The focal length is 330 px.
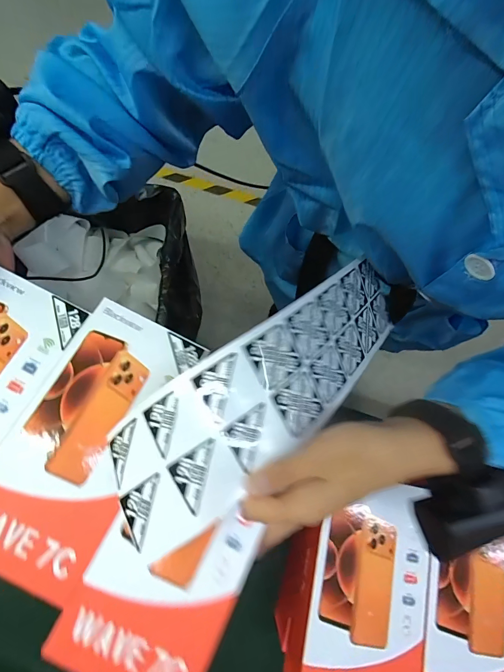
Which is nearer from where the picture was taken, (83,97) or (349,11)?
(349,11)

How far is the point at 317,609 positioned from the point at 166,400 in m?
0.209

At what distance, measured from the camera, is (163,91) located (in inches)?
9.91

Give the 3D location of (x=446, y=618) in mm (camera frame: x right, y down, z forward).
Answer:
(153, 222, 258)

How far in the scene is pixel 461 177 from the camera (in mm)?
184

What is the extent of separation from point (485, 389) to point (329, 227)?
0.626 feet

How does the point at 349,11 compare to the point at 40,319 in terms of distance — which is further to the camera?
the point at 40,319

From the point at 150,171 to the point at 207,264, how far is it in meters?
0.916

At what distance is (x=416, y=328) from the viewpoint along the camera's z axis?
47.6 cm

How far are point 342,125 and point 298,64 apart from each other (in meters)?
0.041

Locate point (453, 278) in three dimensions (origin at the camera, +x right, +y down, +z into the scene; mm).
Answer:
(144, -41, 234)

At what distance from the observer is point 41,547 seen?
20.3 centimetres

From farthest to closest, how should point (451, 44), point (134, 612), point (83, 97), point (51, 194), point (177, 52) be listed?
point (51, 194) > point (83, 97) > point (177, 52) > point (134, 612) > point (451, 44)

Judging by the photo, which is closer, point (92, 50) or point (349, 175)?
point (349, 175)

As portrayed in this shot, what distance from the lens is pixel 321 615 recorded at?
25.5 cm

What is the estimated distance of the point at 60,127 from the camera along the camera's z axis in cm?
23.7

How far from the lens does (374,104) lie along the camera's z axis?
177mm

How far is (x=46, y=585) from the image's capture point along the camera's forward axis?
0.198 metres

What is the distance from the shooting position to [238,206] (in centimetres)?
129.3

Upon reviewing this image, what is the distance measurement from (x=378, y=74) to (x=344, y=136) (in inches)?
1.34

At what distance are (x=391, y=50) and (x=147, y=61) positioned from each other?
160 millimetres

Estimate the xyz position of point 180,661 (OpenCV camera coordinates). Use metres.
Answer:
(-0.043, 0.193, 0.195)

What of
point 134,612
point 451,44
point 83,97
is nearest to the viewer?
point 451,44
